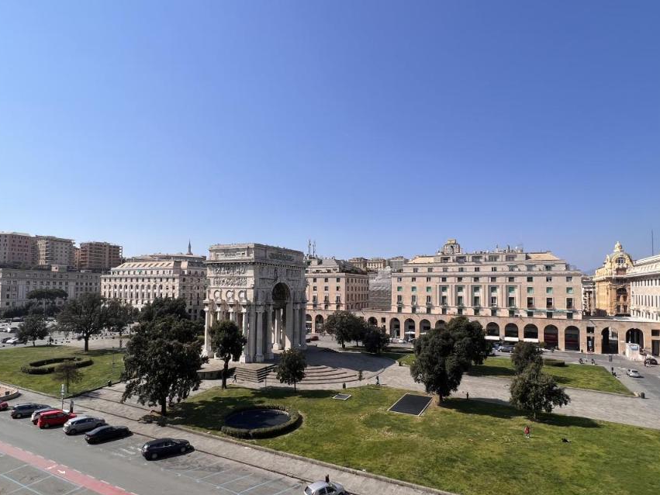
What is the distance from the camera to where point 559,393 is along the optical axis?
3686 centimetres

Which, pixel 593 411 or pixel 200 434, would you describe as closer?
pixel 200 434

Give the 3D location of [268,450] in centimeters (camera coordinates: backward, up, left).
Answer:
(-3072, -1581, 475)

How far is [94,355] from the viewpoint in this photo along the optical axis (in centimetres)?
6834

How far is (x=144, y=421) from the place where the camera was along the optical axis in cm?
3749

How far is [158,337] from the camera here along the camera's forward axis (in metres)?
39.6

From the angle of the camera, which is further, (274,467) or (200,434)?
(200,434)

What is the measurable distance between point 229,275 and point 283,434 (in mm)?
33967

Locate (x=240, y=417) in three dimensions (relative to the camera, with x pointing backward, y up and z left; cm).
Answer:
(-3878, -1670, 874)

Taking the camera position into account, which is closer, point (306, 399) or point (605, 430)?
point (605, 430)

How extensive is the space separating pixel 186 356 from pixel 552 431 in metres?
33.4

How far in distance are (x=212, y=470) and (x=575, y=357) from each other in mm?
72219

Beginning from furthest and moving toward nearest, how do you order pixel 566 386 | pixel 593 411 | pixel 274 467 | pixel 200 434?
pixel 566 386, pixel 593 411, pixel 200 434, pixel 274 467

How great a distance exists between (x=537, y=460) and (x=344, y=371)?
32476 millimetres

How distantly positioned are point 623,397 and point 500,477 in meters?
31.2

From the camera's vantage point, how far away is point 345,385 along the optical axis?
5174 centimetres

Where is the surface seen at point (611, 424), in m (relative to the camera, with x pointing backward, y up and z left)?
(-37.19, -16.59, -26.09)

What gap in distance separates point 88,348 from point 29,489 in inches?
2254

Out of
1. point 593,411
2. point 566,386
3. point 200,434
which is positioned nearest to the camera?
point 200,434

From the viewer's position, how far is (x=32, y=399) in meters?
44.6

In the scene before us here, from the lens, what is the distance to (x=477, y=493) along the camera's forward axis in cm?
2394

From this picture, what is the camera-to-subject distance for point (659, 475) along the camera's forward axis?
26.4 m

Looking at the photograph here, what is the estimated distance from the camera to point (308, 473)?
27.1 metres
